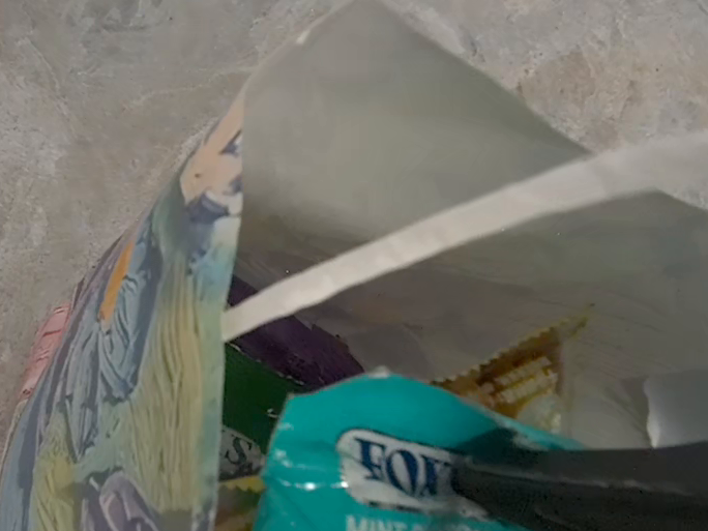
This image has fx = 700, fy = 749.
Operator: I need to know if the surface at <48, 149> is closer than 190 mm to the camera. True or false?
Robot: False
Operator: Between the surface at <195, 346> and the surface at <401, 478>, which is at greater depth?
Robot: The surface at <401, 478>
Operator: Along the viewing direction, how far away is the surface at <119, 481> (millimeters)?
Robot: 106 mm
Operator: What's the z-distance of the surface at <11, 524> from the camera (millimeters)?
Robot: 152 mm
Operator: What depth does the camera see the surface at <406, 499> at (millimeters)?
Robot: 137 mm
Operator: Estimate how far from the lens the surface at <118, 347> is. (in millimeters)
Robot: 114 mm
